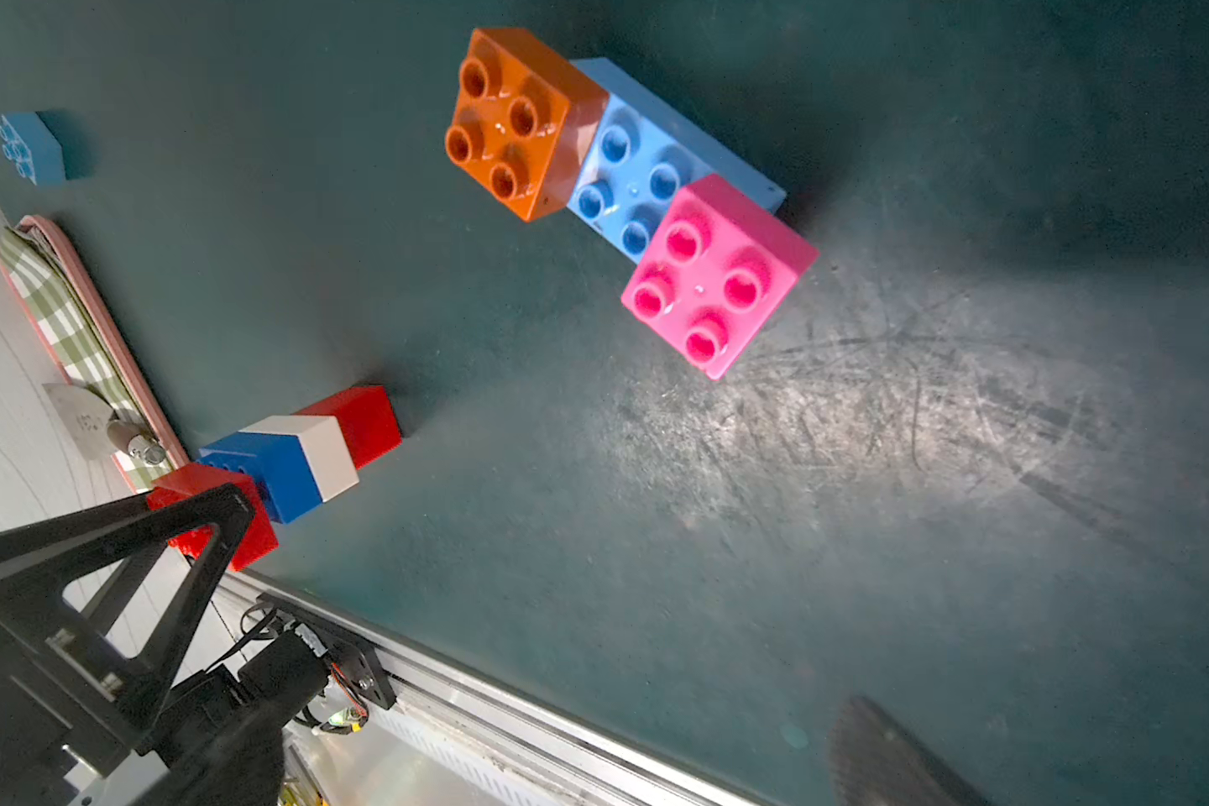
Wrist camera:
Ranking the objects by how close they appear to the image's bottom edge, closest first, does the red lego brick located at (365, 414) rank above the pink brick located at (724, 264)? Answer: yes
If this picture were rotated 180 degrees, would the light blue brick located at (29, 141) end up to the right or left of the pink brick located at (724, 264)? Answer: right
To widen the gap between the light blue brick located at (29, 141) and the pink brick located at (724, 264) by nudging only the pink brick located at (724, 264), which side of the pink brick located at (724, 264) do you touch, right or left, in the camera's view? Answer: left
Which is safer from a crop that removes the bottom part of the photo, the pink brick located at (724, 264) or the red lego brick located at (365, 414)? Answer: the pink brick
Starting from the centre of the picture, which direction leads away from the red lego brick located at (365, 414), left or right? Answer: right
